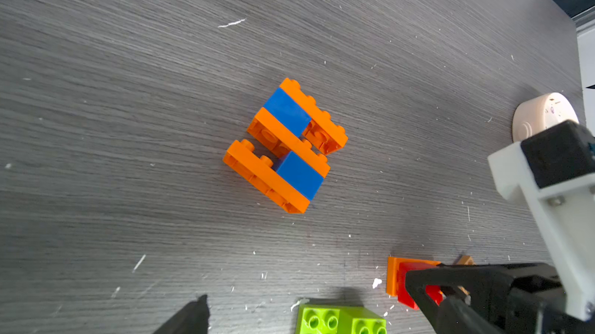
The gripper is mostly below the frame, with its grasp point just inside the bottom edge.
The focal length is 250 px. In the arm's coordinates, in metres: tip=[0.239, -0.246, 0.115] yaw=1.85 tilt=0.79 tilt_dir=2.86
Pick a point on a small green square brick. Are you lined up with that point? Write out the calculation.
Small green square brick: pixel (319, 318)
Spot straight below the gripper: (252, 273)
Error right in the picture: about 0.047 m
Error up in the picture: about -0.032 m
Picture right, in the arm's axes = (cos(yaw), sin(yaw)) = (cos(1.85), sin(1.85)) = (-0.276, 0.961)
Picture up, in the arm's axes = (-sin(yaw), cos(yaw)) = (-0.961, -0.276)
Move = error right * picture right + error up * picture up = 0.047 * (-0.276, 0.961) + (-0.032) * (-0.961, -0.276) = (0.018, 0.054) m
Target = tip + move = (0.239, -0.246) + (0.018, 0.054) = (0.257, -0.192) m
Length of the move = sqrt(0.018^2 + 0.054^2) = 0.057 m
Lined up (within 0.02 m)? 0.057 >= 0.02, so no
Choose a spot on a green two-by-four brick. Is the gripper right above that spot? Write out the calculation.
Green two-by-four brick: pixel (341, 331)
Spot straight below the gripper: (252, 273)
Error right in the picture: about 0.065 m
Error up in the picture: about -0.043 m
Picture right, in the arm's axes = (cos(yaw), sin(yaw)) = (cos(1.85), sin(1.85)) = (-0.276, 0.961)
Picture up, in the arm's axes = (-sin(yaw), cos(yaw)) = (-0.961, -0.276)
Move = error right * picture right + error up * picture up = 0.065 * (-0.276, 0.961) + (-0.043) * (-0.961, -0.276) = (0.023, 0.074) m
Target = tip + move = (0.239, -0.246) + (0.023, 0.074) = (0.262, -0.172) m
Length of the move = sqrt(0.023^2 + 0.074^2) = 0.077 m
Lined up (within 0.02 m)? 0.077 >= 0.02, so no
